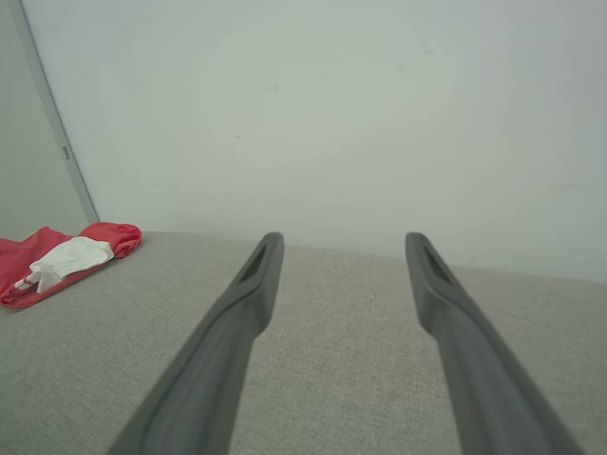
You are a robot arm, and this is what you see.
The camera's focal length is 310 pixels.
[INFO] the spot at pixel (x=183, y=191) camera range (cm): 86
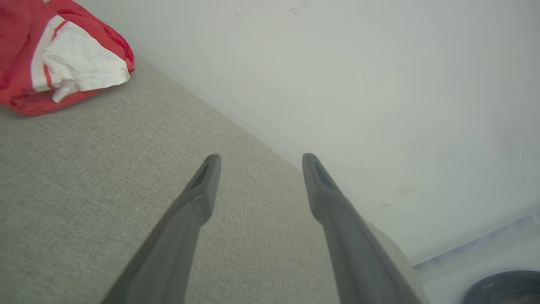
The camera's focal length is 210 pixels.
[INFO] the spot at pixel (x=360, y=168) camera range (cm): 74
